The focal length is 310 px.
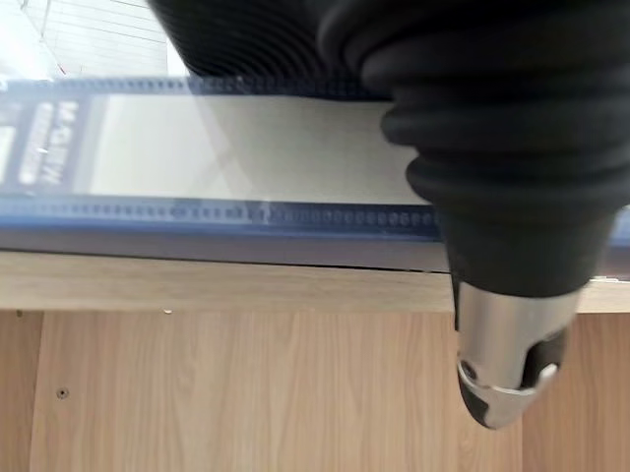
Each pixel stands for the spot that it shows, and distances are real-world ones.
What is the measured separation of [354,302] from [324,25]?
9.9cm

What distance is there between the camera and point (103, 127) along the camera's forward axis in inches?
3.34

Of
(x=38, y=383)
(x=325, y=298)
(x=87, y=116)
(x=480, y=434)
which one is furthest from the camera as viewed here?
(x=480, y=434)

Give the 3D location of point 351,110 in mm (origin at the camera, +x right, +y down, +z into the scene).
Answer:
(8, -38, 84)

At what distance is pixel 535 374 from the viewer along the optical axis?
0.074 metres

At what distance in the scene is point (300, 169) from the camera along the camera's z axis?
8.2 cm

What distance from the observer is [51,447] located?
358 millimetres

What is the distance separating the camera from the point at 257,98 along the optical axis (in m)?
0.086

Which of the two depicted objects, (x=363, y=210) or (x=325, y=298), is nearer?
(x=363, y=210)

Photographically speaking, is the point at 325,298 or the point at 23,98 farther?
the point at 325,298

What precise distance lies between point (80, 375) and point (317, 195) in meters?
0.454

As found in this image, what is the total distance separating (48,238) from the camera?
90mm

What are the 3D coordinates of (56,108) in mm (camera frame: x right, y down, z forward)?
(-74, -40, 86)

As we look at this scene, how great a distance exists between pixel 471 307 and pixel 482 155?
3.6 centimetres

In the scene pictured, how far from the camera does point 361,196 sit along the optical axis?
8.1 cm

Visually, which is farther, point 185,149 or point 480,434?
point 480,434

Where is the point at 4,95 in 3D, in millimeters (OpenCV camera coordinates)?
(-90, -44, 86)

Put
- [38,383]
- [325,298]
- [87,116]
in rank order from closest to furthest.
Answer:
[87,116] → [325,298] → [38,383]

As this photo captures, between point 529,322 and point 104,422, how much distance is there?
483mm

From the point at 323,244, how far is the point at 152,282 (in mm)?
76

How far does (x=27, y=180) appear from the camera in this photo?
8.3 centimetres

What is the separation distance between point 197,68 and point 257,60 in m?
0.016

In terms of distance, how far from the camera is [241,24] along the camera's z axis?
2.67 inches
